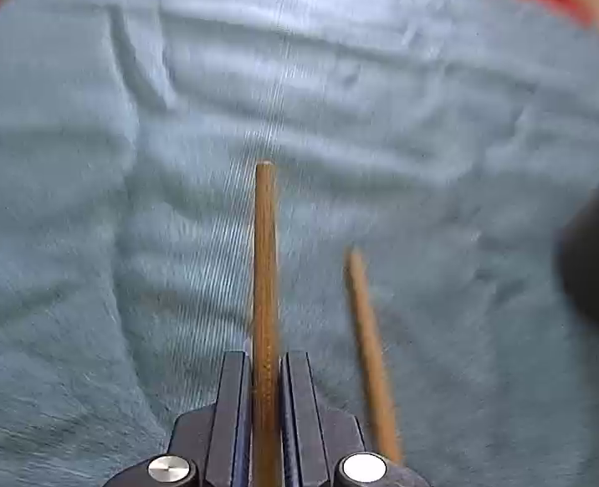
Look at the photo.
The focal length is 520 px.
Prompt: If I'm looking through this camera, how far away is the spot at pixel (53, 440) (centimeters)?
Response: Roughly 14.4 centimeters

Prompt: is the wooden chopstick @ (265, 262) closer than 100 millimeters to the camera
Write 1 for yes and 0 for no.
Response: 0

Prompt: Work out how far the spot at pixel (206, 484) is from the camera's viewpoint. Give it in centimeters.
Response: Roughly 7.6 centimeters

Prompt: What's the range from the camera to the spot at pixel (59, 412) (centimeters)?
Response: Roughly 15.0 centimeters

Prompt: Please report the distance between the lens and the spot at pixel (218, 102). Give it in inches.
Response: Roughly 10.0 inches

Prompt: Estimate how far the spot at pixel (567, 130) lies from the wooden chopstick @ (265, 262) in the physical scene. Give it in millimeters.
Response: Roughly 279 millimeters

